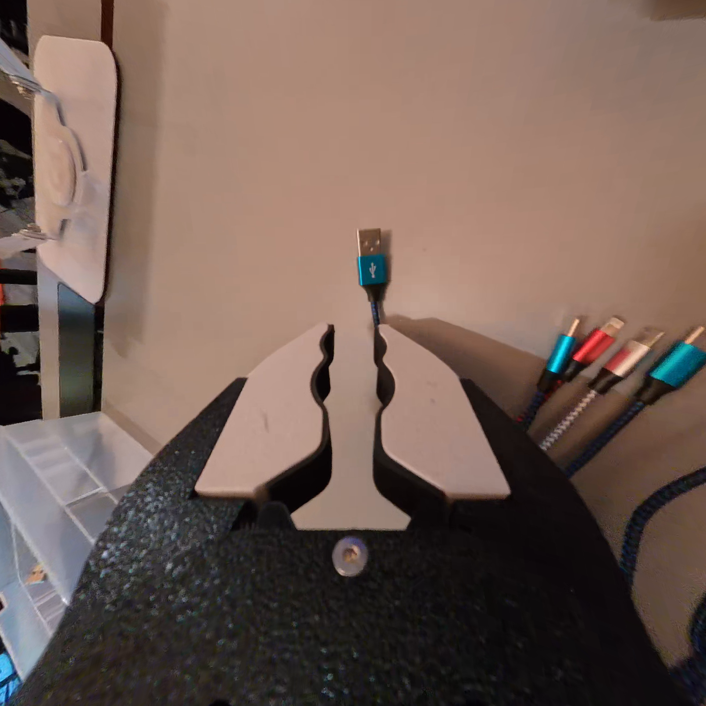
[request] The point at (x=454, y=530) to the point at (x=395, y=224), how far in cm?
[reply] 13.6
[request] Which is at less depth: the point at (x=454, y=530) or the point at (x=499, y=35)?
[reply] point at (x=454, y=530)
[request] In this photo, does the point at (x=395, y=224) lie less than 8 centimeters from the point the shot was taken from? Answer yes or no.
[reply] No
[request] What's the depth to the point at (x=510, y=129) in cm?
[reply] 12.2
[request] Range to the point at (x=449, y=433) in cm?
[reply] 7.6
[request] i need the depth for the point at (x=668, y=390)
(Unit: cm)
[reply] 10.5
